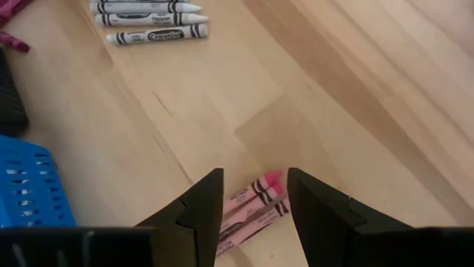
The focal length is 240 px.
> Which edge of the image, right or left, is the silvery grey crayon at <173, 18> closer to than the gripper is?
left
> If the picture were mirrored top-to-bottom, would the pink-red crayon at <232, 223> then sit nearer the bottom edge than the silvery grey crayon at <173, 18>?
no
